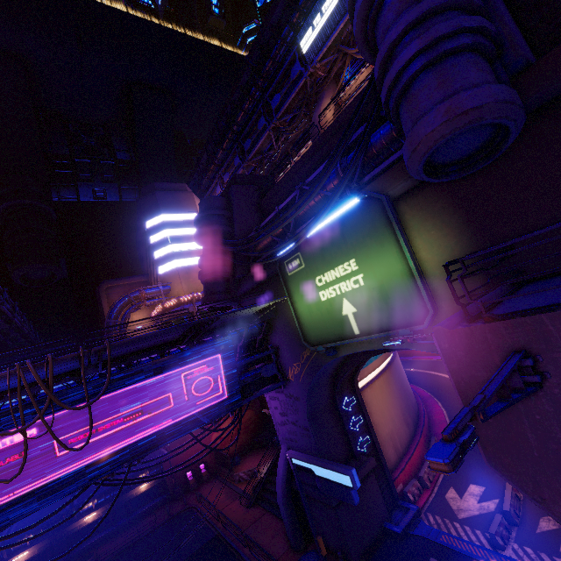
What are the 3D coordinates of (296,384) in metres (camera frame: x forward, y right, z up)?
(18.41, 1.06, -6.82)

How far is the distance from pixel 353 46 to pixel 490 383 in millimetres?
36419

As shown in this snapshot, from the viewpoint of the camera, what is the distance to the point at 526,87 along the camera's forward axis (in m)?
7.44

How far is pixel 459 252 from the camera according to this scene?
966cm

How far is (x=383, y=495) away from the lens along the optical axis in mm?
19375

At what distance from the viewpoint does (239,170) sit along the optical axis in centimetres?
4438

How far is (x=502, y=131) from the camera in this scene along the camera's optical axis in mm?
6730

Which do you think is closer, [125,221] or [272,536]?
[272,536]

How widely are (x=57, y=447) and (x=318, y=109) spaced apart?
35.2 m

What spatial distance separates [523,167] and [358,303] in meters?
7.17

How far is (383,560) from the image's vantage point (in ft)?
53.3

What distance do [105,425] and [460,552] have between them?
1950 centimetres

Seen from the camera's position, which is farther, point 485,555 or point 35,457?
point 485,555

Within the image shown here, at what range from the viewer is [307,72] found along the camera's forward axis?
3083 centimetres

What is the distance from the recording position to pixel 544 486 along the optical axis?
477 centimetres

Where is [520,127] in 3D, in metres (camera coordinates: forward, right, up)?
(6.57, 5.62, 3.58)

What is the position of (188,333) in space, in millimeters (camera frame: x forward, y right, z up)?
(13523, -4459, -2557)

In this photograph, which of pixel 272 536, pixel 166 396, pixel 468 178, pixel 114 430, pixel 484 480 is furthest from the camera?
pixel 272 536

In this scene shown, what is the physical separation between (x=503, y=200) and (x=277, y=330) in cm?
1395

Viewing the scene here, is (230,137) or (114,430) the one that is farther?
(230,137)

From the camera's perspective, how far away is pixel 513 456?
505 cm

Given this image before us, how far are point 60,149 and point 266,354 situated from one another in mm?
65478

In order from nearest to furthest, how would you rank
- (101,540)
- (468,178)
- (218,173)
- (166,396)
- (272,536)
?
(468,178), (166,396), (272,536), (101,540), (218,173)
